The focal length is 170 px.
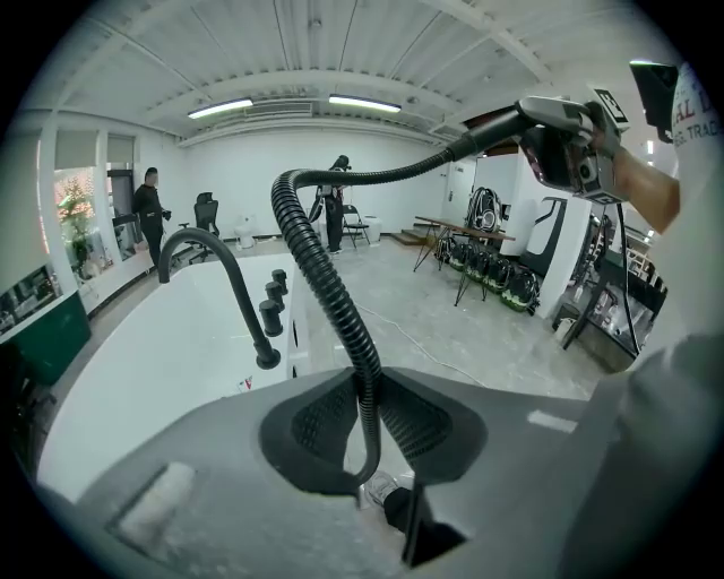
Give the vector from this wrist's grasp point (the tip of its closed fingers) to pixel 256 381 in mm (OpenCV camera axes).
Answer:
(-217, 137, 162)

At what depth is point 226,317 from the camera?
2.825ft

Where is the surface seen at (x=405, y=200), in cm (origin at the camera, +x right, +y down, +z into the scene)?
(105.8, -213.0, 403.1)

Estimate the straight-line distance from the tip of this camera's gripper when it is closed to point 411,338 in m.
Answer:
1.173

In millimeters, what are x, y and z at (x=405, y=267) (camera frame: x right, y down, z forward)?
(610, -245, 2454)

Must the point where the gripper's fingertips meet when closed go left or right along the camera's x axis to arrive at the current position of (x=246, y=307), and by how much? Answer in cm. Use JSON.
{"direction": "left", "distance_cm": 22.0}

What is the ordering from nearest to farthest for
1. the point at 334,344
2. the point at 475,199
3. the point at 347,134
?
the point at 334,344, the point at 475,199, the point at 347,134

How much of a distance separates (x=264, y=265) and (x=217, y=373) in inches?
25.16

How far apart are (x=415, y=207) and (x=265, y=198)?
367.2 centimetres

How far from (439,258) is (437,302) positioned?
1403mm

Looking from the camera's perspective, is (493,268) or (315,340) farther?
(493,268)

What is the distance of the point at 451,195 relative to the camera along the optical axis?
4208 mm

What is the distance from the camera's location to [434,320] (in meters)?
1.378

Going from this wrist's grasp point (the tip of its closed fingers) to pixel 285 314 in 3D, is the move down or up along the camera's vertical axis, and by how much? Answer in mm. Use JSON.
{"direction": "down", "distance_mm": 37}

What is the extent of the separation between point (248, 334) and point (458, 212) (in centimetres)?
557.2

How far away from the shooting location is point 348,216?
343.2 centimetres

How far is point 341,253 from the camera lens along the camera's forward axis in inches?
112.52

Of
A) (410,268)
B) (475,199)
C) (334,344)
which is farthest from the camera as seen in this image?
(410,268)

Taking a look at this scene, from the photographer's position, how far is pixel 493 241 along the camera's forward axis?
2.713m

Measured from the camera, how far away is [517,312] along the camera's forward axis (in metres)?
1.493

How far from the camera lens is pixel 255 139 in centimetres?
258.1

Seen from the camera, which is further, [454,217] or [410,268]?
[454,217]

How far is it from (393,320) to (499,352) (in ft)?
2.870

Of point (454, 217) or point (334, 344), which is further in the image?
point (454, 217)

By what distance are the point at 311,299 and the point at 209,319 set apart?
880 mm

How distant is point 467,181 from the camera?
13.498 ft

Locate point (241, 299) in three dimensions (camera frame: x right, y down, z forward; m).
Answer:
(-0.217, 0.027, 0.264)
